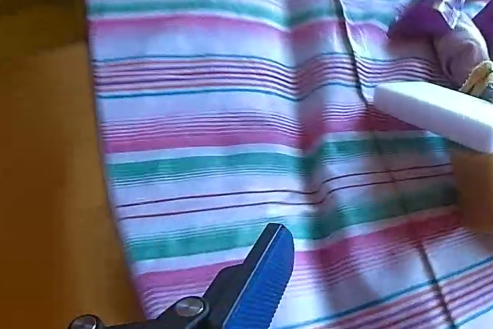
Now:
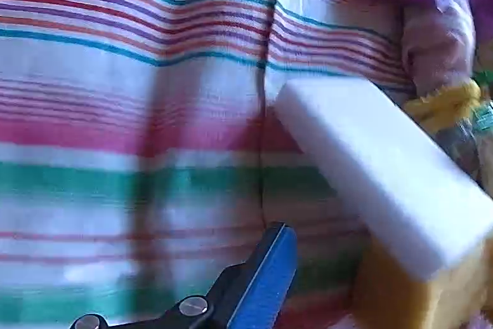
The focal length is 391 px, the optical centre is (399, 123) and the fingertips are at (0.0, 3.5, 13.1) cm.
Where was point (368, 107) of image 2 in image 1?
[427, 88]
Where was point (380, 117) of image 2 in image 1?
[440, 92]
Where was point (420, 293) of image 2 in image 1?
out of view
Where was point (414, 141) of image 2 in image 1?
[460, 96]
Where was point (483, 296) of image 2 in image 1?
out of view
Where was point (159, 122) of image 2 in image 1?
[307, 128]
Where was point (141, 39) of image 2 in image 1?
[281, 87]
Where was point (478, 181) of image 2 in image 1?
out of view
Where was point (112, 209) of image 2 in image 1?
[292, 174]
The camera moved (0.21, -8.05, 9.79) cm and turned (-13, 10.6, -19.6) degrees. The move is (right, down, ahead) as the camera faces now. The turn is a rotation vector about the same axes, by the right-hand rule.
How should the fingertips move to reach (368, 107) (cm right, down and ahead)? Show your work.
In image 1: (427, 88)
Lens distortion: small
With the camera's turn undone = (427, 88) rotated by (13, -10.6, 19.6) degrees = (381, -4)
Disparity in y = -4 − 107 = -111 px
Pixels from centre = -4 − 123 = -127 px
Depth = (focal length × move down − pixels from centre × move ahead) / disparity = (391 × (-8.05) − (-127) × 9.79) / (-111) = (-3147.55 − (-1243.33)) / (-111) = -1904.22 / (-111) = 17.2 cm
Right of the camera = (x − centre x) × depth / focal length = (368 − 399) × 17.2 / 391 = -1.4 cm
Down from the camera = (y − centre y) × depth / focal length = (107 − 123) × 17.2 / 391 = -0.7 cm
From the fingertips = (right, down, depth) − fingertips = (-1.4, -0.7, 17.2) − (0.0, 3.5, 13.1) = (-1.4, -4.2, 4.1) cm
Between the fingers? no
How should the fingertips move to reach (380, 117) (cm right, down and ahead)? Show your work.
In image 1: (440, 92)
Lens distortion: small
With the camera's turn undone = (440, 92) rotated by (13, -10.6, 19.6) degrees = (393, 5)
Disparity in y = 5 − 117 = -112 px
Pixels from centre = 5 − 123 = -118 px
Depth = (focal length × move down − pixels from centre × move ahead) / disparity = (391 × (-8.05) − (-118) × 9.79) / (-112) = (-3147.55 − (-1155.22)) / (-112) = -1992.33 / (-112) = 17.8 cm
Right of the camera = (x − centre x) × depth / focal length = (380 − 399) × 17.8 / 391 = -0.9 cm
Down from the camera = (y − centre y) × depth / focal length = (117 − 123) × 17.8 / 391 = -0.3 cm
From the fingertips = (right, down, depth) − fingertips = (-0.9, -0.3, 17.8) − (0.0, 3.5, 13.1) = (-0.9, -3.8, 4.7) cm
Between the fingers? no
